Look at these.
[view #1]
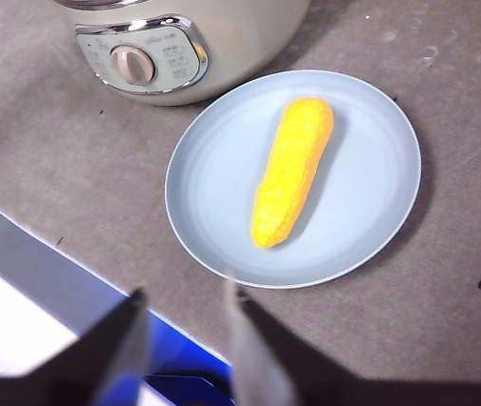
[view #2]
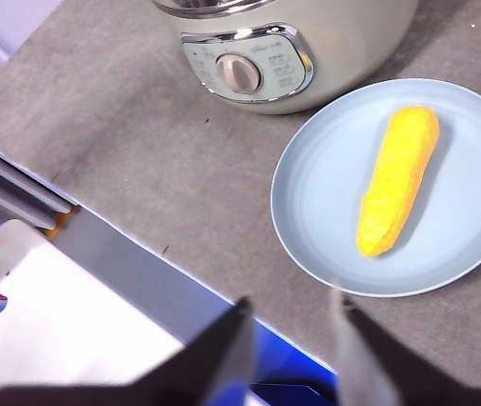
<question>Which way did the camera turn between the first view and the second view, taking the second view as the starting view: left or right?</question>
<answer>Right.</answer>
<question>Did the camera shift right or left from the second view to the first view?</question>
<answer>Right.</answer>
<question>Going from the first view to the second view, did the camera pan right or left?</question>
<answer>Left.</answer>
